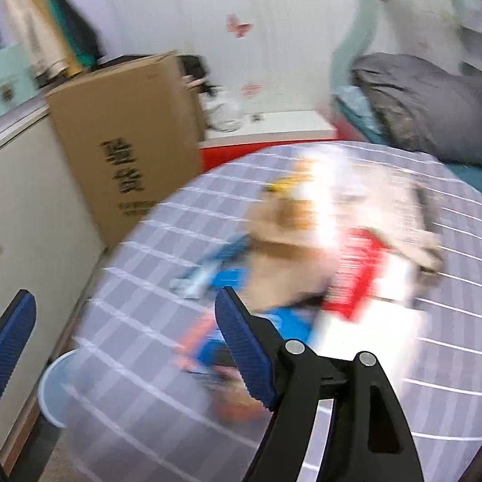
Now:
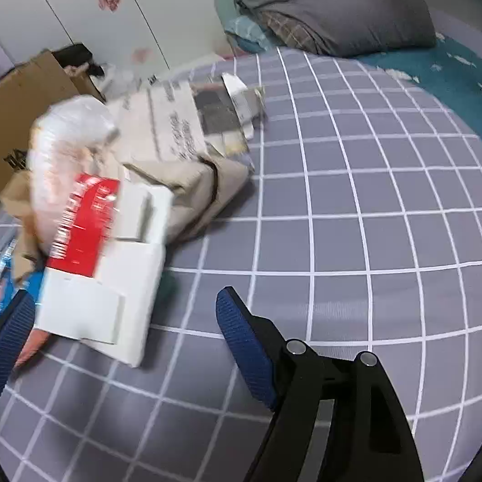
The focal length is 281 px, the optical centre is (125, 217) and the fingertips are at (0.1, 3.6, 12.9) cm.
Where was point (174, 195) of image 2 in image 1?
[417, 273]
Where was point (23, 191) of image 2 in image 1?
[282, 215]
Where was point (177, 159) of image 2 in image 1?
[408, 242]
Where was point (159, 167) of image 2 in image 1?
[403, 245]
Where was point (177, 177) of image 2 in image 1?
[421, 260]
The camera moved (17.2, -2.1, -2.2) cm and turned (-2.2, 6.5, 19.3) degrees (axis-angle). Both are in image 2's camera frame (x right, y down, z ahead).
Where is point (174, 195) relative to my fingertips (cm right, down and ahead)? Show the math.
Same point in image 1: (417, 273)
Lens distortion: too large to triangulate
Estimated depth ≈ 15.7 cm
Right of the camera = (x − centre x) × depth ÷ focal length = (174 − 125) × 15.7 ÷ 281 = 2.7 cm
Down from the camera = (y − centre y) × depth ÷ focal length = (195 − 217) × 15.7 ÷ 281 = -1.2 cm
From the fingertips = (right, down, depth) − fingertips = (2.7, -1.2, 15.7) − (0.1, 3.6, 12.9) = (2.6, -4.8, 2.8) cm
Between the fingers? no
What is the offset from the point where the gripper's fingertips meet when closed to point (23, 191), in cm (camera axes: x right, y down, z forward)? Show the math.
Same point in image 1: (282, 215)
Lens distortion: too large to triangulate
Estimated depth ≈ 22.0 cm
Right of the camera ≈ -8.4 cm
Down from the camera ≈ -2.1 cm
From the fingertips = (right, down, depth) − fingertips = (-8.4, -2.1, 22.0) − (0.1, 3.6, 12.9) = (-8.5, -5.7, 9.1) cm
Between the fingers? no
